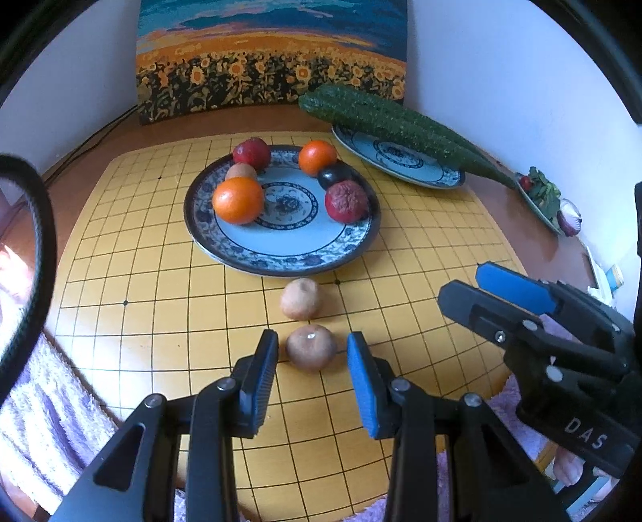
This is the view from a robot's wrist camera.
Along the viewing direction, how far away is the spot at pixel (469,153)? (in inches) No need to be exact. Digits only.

9

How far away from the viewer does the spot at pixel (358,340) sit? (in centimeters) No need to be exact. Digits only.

11

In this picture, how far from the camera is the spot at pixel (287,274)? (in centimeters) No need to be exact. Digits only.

14

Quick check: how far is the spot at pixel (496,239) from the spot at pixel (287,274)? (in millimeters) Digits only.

241

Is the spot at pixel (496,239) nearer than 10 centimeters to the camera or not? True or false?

false

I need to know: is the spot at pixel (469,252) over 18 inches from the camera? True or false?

false

